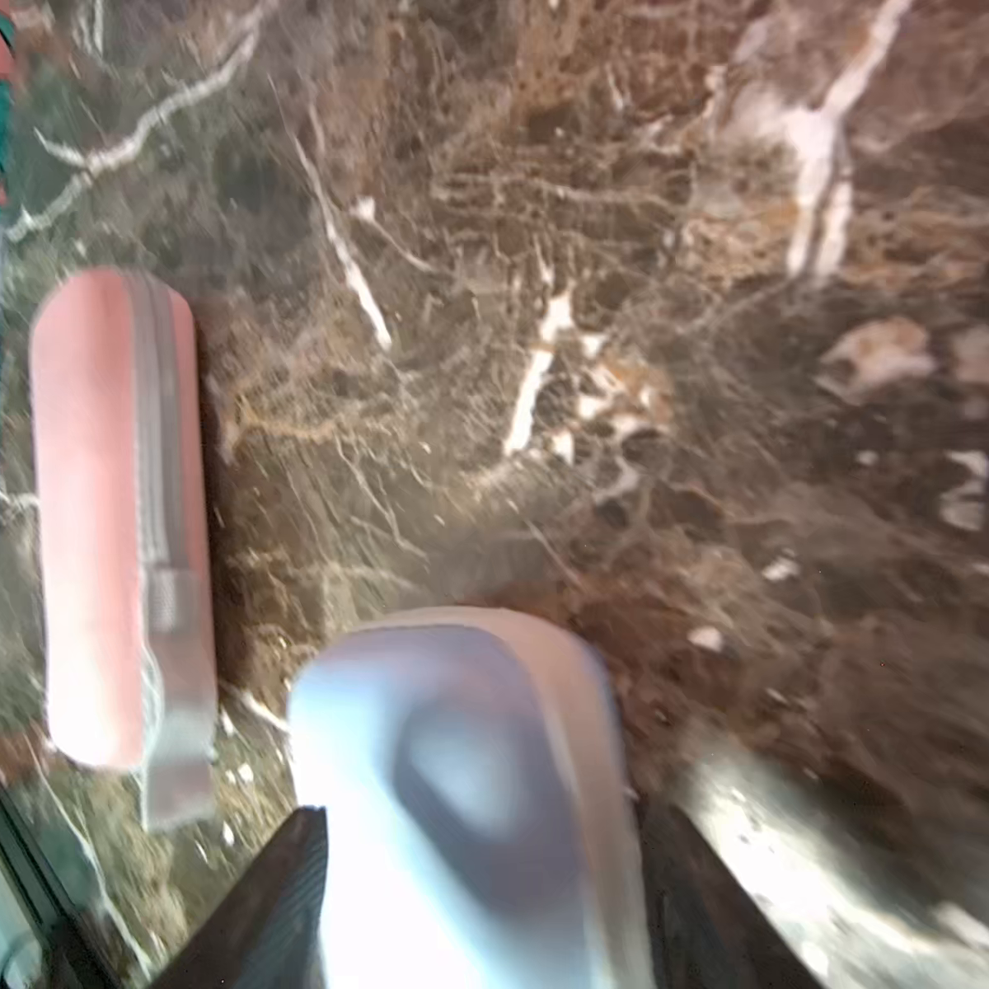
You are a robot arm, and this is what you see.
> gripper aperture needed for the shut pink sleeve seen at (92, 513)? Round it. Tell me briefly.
Close to 3 in.
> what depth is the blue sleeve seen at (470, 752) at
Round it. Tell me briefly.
I'd estimate 4 in.
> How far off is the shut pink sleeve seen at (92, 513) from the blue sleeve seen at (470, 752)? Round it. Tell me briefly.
About 7 in.
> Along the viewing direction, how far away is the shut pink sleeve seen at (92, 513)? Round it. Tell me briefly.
The depth is 8 in.
